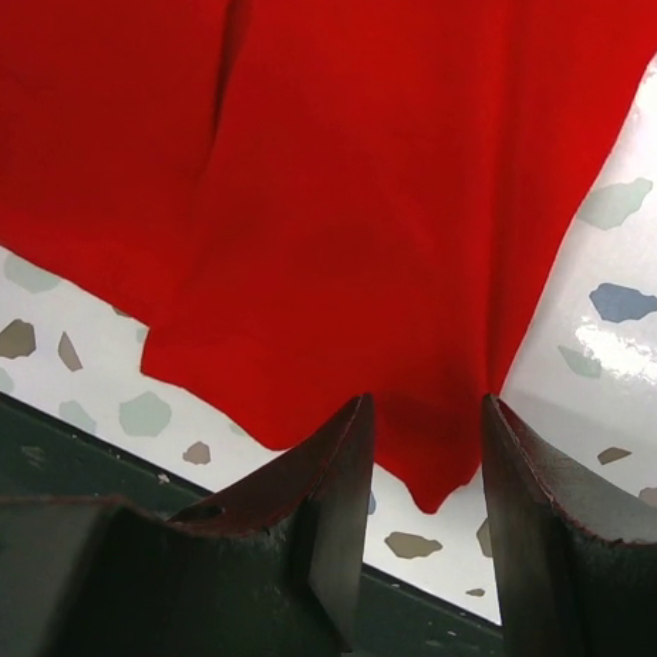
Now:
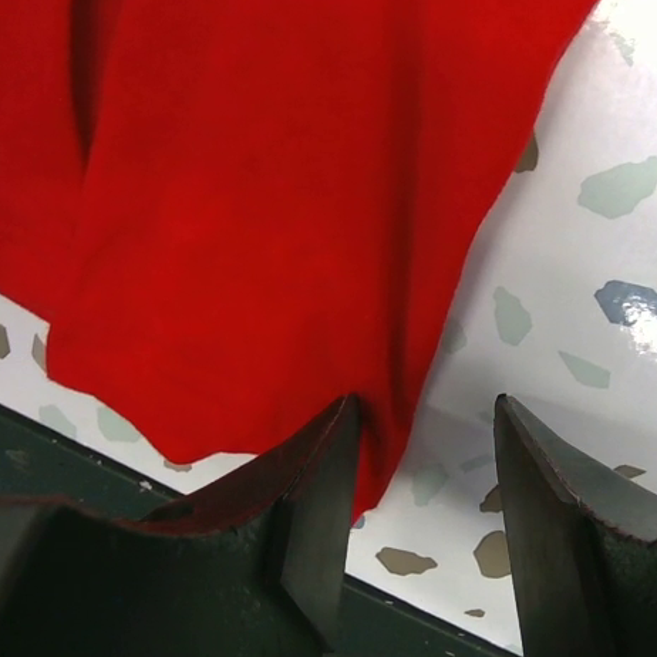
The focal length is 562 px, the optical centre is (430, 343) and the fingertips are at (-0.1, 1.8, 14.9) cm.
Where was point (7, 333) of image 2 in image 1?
[35, 331]
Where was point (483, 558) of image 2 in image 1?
[484, 539]
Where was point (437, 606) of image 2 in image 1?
[440, 587]
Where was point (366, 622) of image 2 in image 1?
[375, 606]
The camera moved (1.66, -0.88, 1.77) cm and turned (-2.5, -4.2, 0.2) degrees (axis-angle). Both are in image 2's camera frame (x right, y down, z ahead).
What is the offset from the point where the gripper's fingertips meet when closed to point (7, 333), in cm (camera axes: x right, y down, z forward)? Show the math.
In image 1: (35, 331)
Lens distortion: small
Corrected for the turn = (35, 331) rotated by (2.5, 4.2, -0.2) degrees = (93, 309)
Shift in x = 93 - 7 = 86 px
Pixels from centre = 93 - 430 = -337 px
Depth = (focal length × move right - pixels from centre × move ahead) / shift = (562 × 1.66 - (-337) × 1.77) / 86 = (932.92 - (-596.49)) / 86 = 1529.41 / 86 = 17.8 cm
Right of the camera ≈ -13.6 cm
Down from the camera ≈ -0.3 cm
Offset = (right, down, depth) - fingertips = (-13.6, -0.3, 17.8) - (-0.1, 1.8, 14.9) = (-13.5, -2.1, 2.9) cm
Would closing now pinch that exact spot? no
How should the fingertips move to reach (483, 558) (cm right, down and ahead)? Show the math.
In image 1: (484, 539)
Lens distortion: small
Corrected for the turn = (484, 539) rotated by (2.5, 4.2, -0.2) degrees = (526, 513)
Shift in y = 513 - 558 = -45 px
Pixels from centre = 513 - 343 = 170 px
Depth = (focal length × move down - pixels from centre × move ahead) / shift = (562 × (-0.88) - 170 × 1.77) / (-45) = (-494.56 - 300.9) / (-45) = -795.46 / (-45) = 17.7 cm
Right of the camera = (x - centre x) × depth / focal length = (483 - 430) × 17.7 / 562 = 1.7 cm
Down from the camera = (y - centre y) × depth / focal length = (558 - 343) × 17.7 / 562 = 6.8 cm
Offset = (right, down, depth) - fingertips = (1.7, 6.8, 17.7) - (-0.1, 1.8, 14.9) = (1.8, 5.0, 2.8) cm
Would closing now pinch that exact spot? no
